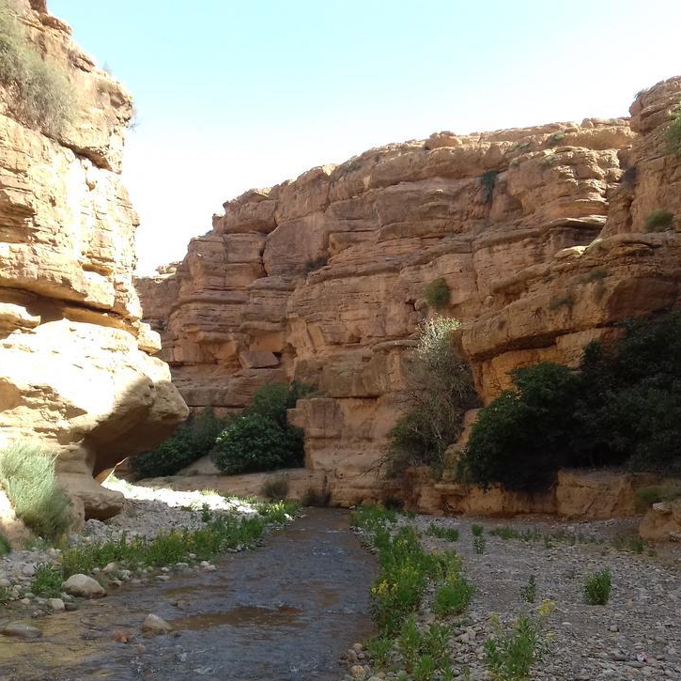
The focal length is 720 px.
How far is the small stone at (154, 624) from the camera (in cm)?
844.5
